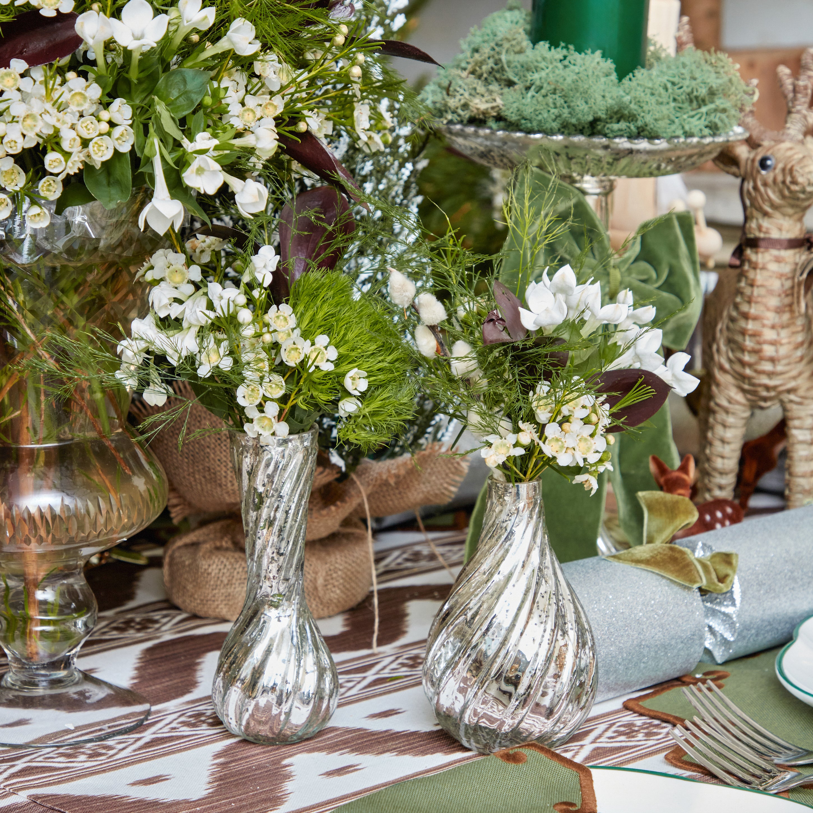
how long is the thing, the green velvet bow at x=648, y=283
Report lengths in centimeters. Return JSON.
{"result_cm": 21.6}
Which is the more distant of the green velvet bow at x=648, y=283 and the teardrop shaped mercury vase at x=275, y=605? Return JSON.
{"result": "green velvet bow"}
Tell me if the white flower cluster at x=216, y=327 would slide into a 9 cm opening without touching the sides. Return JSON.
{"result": false}
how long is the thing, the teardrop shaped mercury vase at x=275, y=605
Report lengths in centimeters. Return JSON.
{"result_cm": 15.3}
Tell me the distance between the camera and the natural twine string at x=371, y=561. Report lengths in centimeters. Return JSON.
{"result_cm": 85.1}
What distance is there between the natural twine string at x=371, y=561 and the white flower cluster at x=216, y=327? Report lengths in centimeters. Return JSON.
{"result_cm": 23.0}
